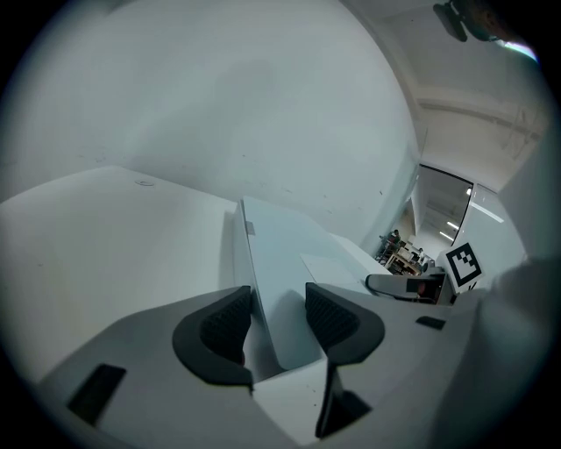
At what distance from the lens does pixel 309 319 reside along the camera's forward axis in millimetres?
89

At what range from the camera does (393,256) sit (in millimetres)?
3246

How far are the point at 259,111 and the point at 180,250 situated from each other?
58.2 centimetres

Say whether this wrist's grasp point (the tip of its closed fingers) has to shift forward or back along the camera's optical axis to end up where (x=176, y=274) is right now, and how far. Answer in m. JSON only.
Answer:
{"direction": "forward", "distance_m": 0.045}

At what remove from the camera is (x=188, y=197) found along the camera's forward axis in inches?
13.75

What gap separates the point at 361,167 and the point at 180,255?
3.642 ft

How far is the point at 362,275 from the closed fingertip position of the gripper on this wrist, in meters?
0.135

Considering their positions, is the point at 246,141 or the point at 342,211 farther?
the point at 342,211

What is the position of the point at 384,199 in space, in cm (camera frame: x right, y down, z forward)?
(109.2, -24.2, 117.5)

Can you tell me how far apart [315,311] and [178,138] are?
63.9 cm

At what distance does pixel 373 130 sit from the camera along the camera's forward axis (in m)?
0.741

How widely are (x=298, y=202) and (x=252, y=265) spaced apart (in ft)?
2.212

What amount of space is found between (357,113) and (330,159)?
1.243ft

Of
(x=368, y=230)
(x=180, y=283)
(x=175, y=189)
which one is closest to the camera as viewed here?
(x=180, y=283)

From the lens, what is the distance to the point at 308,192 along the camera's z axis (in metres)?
0.759

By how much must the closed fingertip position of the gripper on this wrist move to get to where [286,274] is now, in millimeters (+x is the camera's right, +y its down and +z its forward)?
(-2, -2, 15)

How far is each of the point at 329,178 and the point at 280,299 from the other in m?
0.809

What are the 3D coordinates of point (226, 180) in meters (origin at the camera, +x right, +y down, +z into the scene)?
(-0.237, -0.186, 0.544)

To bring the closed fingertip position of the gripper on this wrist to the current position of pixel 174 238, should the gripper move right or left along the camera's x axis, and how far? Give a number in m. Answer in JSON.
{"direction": "left", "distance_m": 0.203}

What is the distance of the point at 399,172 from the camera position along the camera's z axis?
1.115 m

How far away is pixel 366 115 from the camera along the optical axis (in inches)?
26.01

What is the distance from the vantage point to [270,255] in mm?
136

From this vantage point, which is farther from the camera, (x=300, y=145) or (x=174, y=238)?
(x=300, y=145)

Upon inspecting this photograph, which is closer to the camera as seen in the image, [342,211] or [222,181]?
[222,181]

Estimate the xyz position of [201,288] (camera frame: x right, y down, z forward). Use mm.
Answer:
(-112, 94, 159)

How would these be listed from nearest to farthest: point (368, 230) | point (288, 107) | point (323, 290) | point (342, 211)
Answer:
point (323, 290) < point (288, 107) < point (342, 211) < point (368, 230)

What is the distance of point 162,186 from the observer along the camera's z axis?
32.2 centimetres
